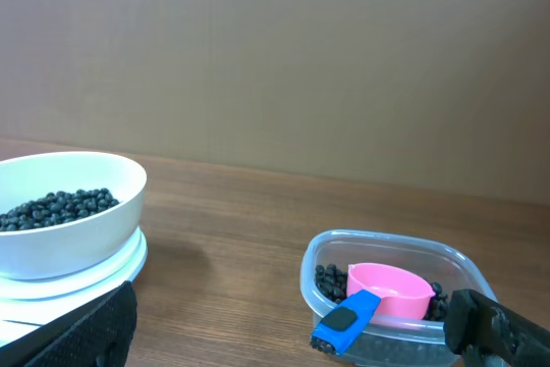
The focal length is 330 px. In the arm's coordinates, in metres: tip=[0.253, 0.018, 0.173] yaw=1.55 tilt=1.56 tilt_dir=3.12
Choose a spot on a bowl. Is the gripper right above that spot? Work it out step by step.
Bowl: pixel (52, 251)
Where the gripper would land: below the picture
Error right in the picture ≈ -0.186 m
Error up in the picture ≈ 0.140 m
Picture right, in the arm's axes = (cos(yaw), sin(yaw)) = (cos(1.55), sin(1.55)) = (0.021, 1.000)
Picture up, in the arm's axes = (-sin(yaw), cos(yaw)) = (-1.000, 0.021)
Move = error right · picture right + error up · picture up = -0.186 · (0.021, 1.000) + 0.140 · (-1.000, 0.021) = (-0.144, -0.183) m
New position = tip + move = (0.253, 0.018) + (-0.144, -0.183) = (0.109, -0.165) m
Distance to move = √((-0.144)² + (-0.183)²) = 0.233 m
Lined up (within 0.02 m)? 0.233 ≥ 0.02, so no
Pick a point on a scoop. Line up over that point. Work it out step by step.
Scoop: pixel (398, 279)
Where the gripper would land: below the picture
Error right in the picture ≈ 0.110 m
Error up in the picture ≈ 0.176 m
Picture right, in the arm's axes = (cos(yaw), sin(yaw)) = (cos(1.55), sin(1.55)) = (0.021, 1.000)
Picture up, in the arm's axes = (-sin(yaw), cos(yaw)) = (-1.000, 0.021)
Move = error right · picture right + error up · picture up = 0.110 · (0.021, 1.000) + 0.176 · (-1.000, 0.021) = (-0.174, 0.114) m
New position = tip + move = (0.253, 0.018) + (-0.174, 0.114) = (0.079, 0.132) m
Distance to move = √((-0.174)² + 0.114²) = 0.208 m
Lined up to begin with (within 0.02 m)? 0.208 ≥ 0.02, so no
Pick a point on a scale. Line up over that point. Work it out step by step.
Scale: pixel (18, 305)
Where the gripper would land: below the picture
Error right in the picture ≈ -0.222 m
Error up in the picture ≈ 0.133 m
Picture right, in the arm's axes = (cos(yaw), sin(yaw)) = (cos(1.55), sin(1.55)) = (0.021, 1.000)
Picture up, in the arm's axes = (-sin(yaw), cos(yaw)) = (-1.000, 0.021)
Move = error right · picture right + error up · picture up = -0.222 · (0.021, 1.000) + 0.133 · (-1.000, 0.021) = (-0.138, -0.219) m
New position = tip + move = (0.253, 0.018) + (-0.138, -0.219) = (0.115, -0.201) m
Distance to move = √((-0.138)² + (-0.219)²) = 0.259 m
Lined up to begin with (within 0.02 m)? 0.259 ≥ 0.02, so no
